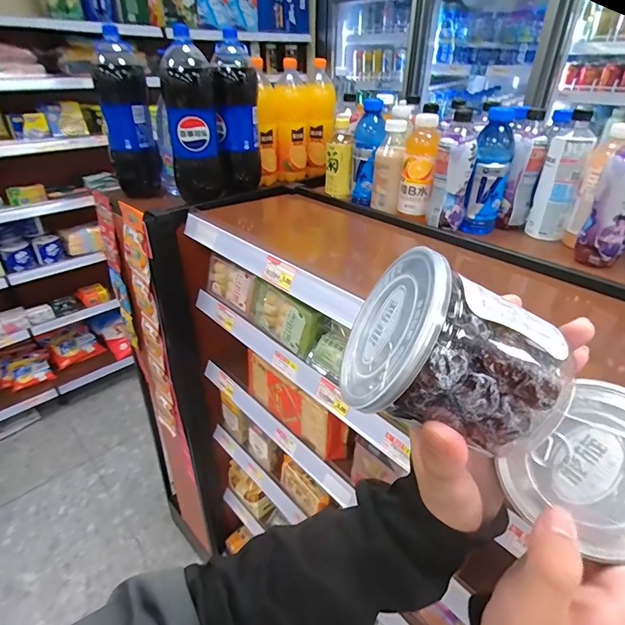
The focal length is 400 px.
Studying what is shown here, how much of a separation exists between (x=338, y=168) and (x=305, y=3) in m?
2.012

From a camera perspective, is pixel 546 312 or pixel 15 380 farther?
pixel 15 380

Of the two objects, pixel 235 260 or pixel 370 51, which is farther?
pixel 370 51

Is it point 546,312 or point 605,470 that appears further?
point 546,312

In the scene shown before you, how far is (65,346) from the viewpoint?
218.0 centimetres

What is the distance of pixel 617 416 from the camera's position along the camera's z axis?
0.659 feet

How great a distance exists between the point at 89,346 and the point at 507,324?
8.078 ft

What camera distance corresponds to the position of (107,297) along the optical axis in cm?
211.2

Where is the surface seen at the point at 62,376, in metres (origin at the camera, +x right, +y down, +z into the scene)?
(-1.306, 0.333, 2.109)

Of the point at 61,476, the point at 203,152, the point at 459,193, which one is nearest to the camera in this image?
the point at 459,193

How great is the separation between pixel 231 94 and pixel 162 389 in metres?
0.699

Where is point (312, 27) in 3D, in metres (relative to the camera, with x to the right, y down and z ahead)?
(-0.002, -1.684, 2.383)

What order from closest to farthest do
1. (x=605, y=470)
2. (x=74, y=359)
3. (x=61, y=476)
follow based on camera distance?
(x=605, y=470)
(x=61, y=476)
(x=74, y=359)

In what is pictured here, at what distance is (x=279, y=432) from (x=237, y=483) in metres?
0.513

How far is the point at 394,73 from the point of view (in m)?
2.223

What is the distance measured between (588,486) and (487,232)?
2.117 feet

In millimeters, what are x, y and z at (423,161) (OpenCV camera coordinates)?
(199, -270, 720)

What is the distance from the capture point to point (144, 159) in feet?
3.047

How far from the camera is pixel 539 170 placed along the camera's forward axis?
70.9cm

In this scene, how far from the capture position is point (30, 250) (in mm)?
1701

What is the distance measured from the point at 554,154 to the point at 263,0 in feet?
6.925

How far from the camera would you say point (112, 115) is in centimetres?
84.4

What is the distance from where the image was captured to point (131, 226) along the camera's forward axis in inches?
32.53
